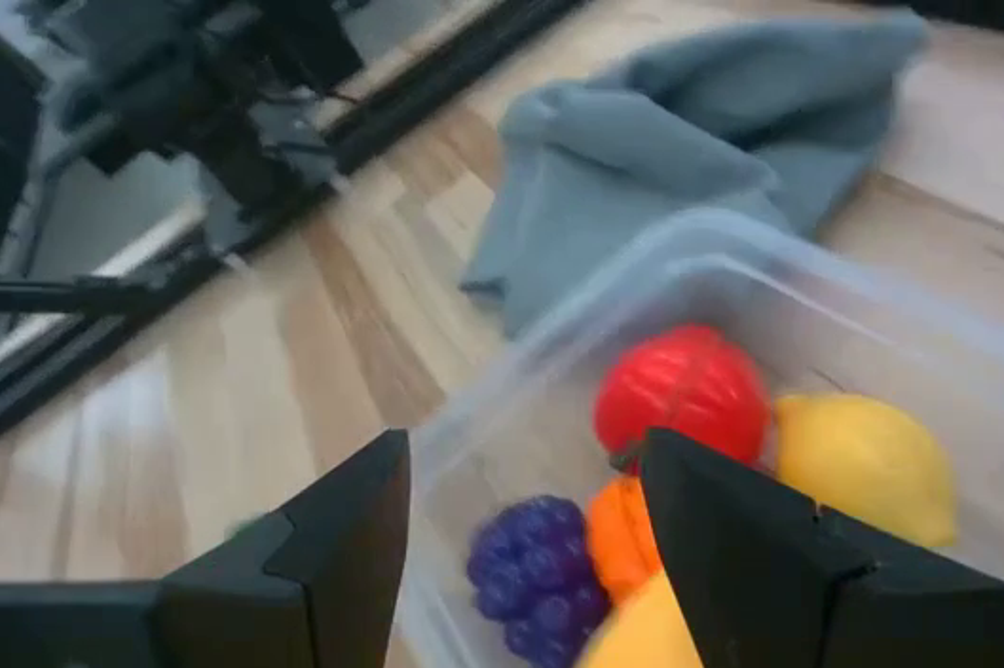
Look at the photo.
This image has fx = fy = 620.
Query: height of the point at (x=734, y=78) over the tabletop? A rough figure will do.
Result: Measured up from the tabletop, the point at (x=734, y=78) is at 0.06 m.
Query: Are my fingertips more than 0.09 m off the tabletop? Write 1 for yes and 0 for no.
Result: 1
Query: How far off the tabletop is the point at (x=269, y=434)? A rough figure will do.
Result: Relative to the tabletop, the height of the point at (x=269, y=434) is 0.00 m.
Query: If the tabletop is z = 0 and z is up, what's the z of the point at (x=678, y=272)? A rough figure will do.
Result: The point at (x=678, y=272) is 0.06 m above the tabletop.
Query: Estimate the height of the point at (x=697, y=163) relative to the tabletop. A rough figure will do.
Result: The point at (x=697, y=163) is 0.05 m above the tabletop.
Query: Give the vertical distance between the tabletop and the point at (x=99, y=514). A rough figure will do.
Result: The point at (x=99, y=514) is 0.00 m above the tabletop.
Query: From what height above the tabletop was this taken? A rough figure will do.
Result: The lens's height over the tabletop is 0.23 m.
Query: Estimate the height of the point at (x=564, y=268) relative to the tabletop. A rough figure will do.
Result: Measured up from the tabletop, the point at (x=564, y=268) is at 0.05 m.
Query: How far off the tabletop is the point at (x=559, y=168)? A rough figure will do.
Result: Measured up from the tabletop, the point at (x=559, y=168) is at 0.05 m.
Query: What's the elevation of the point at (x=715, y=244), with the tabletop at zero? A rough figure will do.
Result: Relative to the tabletop, the height of the point at (x=715, y=244) is 0.07 m.
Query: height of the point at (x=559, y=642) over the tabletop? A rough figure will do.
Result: Measured up from the tabletop, the point at (x=559, y=642) is at 0.04 m.
